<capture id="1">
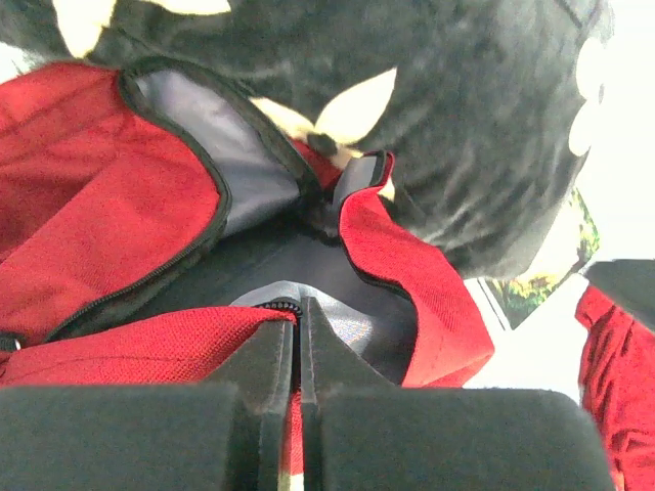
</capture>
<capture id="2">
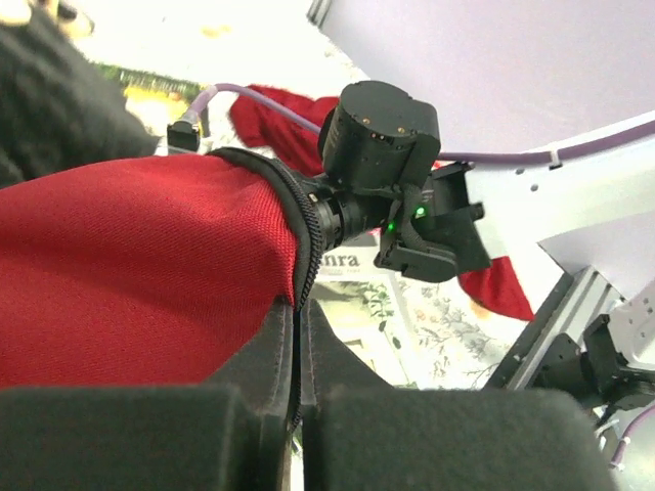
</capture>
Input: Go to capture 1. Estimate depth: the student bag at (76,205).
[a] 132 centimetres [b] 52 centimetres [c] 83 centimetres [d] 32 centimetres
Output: d
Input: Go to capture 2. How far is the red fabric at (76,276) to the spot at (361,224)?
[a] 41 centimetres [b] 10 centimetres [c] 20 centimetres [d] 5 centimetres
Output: c
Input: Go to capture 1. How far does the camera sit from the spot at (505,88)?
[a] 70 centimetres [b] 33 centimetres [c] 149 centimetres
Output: b
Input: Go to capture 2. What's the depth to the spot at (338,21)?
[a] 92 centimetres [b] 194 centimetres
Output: a
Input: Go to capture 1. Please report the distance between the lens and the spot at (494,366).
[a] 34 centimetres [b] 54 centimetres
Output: b
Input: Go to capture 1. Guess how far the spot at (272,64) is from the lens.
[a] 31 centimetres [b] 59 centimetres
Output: a
